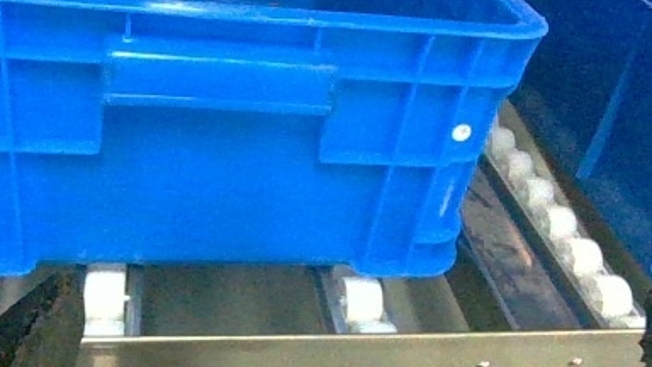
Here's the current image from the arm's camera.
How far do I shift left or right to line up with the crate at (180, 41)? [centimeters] It comes to 5.4 centimeters to the left.
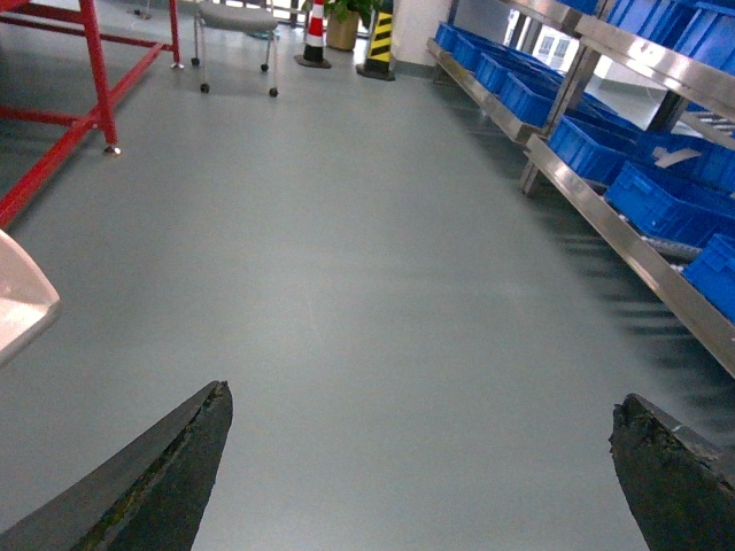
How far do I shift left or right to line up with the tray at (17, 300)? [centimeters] It comes to 16.8 centimeters to the left.
